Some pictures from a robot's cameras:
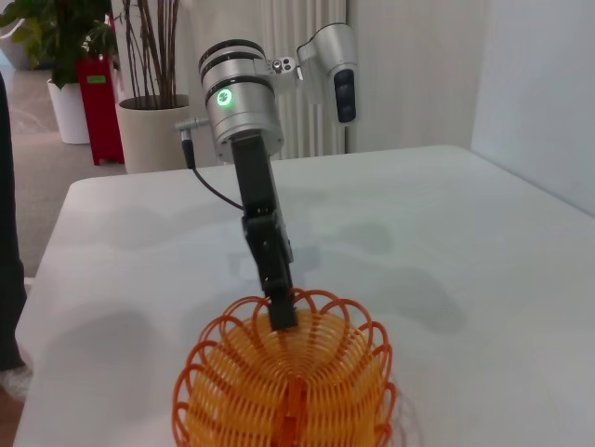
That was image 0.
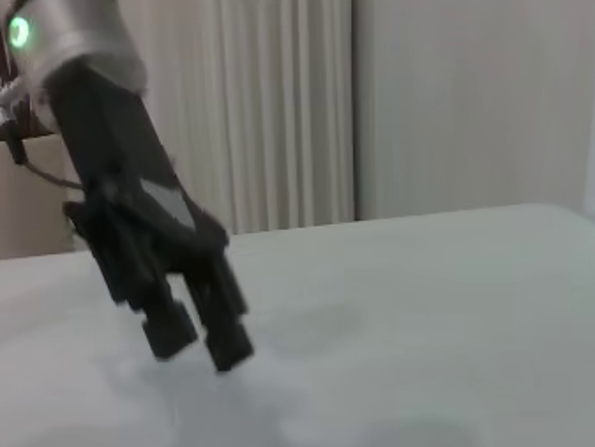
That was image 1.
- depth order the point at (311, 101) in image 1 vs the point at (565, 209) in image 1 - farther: The point at (311, 101) in image 1
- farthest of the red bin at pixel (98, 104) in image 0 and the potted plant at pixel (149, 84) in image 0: The red bin
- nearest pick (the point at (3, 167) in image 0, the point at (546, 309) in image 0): The point at (546, 309) in image 0
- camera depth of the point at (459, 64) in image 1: 1.32 metres
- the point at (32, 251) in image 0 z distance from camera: 2.22 metres
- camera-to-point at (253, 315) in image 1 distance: 0.71 metres
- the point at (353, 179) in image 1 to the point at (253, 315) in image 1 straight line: 1.19 metres
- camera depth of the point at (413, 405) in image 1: 0.58 metres
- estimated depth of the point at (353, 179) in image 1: 1.88 metres
